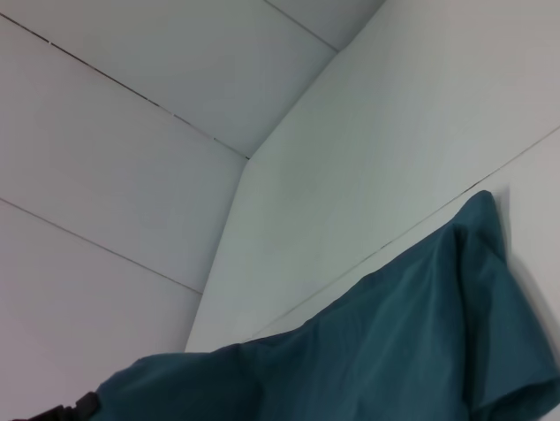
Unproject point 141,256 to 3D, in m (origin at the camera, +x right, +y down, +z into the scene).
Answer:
(-0.282, 0.093, 1.099)

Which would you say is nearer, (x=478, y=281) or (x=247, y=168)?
(x=478, y=281)

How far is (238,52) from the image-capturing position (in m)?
1.113

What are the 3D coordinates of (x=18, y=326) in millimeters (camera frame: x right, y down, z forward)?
(-444, 198, 924)

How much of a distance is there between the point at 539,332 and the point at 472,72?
319mm

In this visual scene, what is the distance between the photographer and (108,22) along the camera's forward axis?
3.673 ft

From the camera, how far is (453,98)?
55.8 cm

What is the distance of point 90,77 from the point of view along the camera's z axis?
1216mm

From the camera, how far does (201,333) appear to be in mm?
971

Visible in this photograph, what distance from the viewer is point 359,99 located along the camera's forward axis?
82.3cm

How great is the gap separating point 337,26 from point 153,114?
491 mm

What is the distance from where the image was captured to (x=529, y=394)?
30.1 cm

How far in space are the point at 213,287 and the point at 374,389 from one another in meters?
0.680

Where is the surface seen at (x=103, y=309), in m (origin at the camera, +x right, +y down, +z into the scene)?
(-0.329, 0.184, 1.011)

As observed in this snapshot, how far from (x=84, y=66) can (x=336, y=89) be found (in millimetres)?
609

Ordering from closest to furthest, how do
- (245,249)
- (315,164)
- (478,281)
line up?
(478,281) → (315,164) → (245,249)

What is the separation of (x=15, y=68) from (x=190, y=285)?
1.900ft

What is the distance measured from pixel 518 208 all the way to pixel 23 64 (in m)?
1.081

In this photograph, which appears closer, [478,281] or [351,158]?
[478,281]

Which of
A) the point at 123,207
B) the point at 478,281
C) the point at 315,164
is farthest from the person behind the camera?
the point at 123,207

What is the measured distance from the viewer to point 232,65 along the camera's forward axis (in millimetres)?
1140

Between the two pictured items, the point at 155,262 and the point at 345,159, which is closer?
the point at 345,159

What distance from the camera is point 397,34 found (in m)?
0.812
